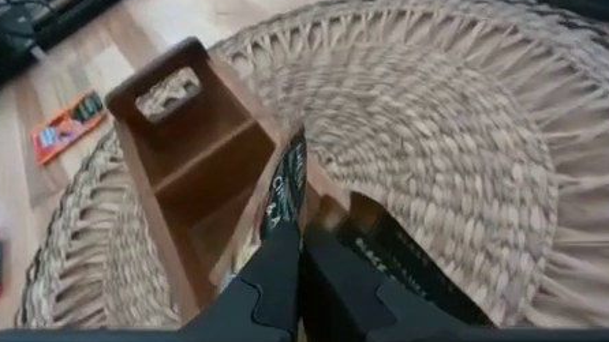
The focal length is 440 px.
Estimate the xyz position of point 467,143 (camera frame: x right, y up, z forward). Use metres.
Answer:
(0.082, 0.014, 0.235)

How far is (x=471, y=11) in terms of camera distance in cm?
29.7

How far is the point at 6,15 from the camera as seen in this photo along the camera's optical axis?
0.533 m

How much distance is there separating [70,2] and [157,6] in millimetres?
164

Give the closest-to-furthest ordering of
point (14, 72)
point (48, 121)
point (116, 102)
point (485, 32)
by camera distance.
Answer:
point (116, 102) → point (485, 32) → point (48, 121) → point (14, 72)

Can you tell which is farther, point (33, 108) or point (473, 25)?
point (33, 108)

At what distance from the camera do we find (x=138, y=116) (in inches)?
10.51

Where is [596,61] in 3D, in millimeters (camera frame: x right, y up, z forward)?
(147, 56, 241)

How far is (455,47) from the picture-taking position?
0.926 feet

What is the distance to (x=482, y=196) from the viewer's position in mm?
215

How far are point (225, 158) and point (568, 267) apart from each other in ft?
0.497

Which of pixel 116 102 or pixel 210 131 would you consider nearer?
pixel 116 102

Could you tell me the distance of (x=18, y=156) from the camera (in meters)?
0.391

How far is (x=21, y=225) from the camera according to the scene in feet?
1.054

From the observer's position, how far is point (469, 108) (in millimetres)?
249

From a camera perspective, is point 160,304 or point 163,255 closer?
point 163,255

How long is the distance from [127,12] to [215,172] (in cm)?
39.3

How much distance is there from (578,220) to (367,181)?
0.301ft

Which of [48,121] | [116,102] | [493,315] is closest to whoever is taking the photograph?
[493,315]

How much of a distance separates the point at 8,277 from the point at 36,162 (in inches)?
4.70

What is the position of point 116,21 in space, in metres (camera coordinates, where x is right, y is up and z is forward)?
(-0.229, 0.183, 0.513)

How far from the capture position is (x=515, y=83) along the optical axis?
249 millimetres

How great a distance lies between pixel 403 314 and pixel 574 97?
212 millimetres
